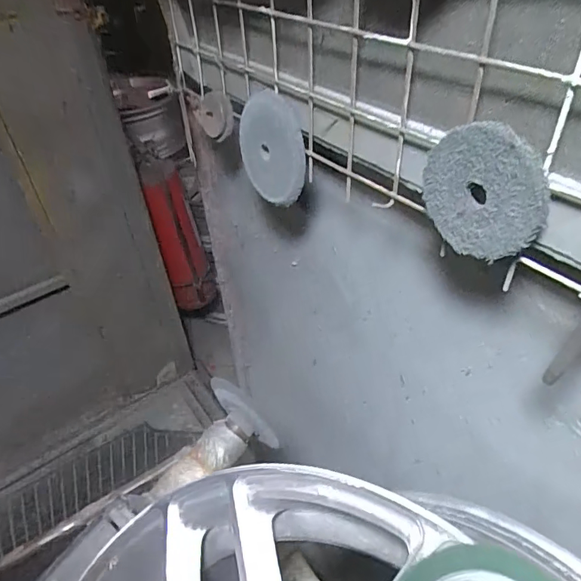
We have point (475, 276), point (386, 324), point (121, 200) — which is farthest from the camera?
point (121, 200)

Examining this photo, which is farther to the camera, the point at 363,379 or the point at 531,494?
the point at 363,379

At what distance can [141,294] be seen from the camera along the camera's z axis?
132.4 centimetres

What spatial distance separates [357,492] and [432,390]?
0.26 meters

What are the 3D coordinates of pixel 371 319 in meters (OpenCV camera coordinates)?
(0.097, 0.034, 0.565)

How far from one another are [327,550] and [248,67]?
451 millimetres

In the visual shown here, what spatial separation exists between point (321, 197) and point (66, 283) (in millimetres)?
936

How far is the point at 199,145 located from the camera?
696 mm

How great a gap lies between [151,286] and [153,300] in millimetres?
51

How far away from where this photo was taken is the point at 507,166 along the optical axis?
0.27 metres

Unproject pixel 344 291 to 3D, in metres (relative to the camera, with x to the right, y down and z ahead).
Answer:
(0.067, 0.001, 0.585)

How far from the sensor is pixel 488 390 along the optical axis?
0.46 meters

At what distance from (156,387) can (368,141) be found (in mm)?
1312

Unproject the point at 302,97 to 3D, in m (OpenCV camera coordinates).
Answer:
(0.011, -0.178, 0.434)

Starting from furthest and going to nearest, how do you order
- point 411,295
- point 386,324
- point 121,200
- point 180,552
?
point 121,200, point 386,324, point 411,295, point 180,552

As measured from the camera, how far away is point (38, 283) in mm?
1203

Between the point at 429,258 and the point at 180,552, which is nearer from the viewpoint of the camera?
the point at 180,552

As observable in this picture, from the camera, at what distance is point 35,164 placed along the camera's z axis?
107.2 cm

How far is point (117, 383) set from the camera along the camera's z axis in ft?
4.83

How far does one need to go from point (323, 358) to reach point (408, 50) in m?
0.47

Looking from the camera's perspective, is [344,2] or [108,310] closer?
[344,2]

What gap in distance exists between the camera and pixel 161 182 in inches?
52.69

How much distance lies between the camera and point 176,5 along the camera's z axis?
1.814 ft
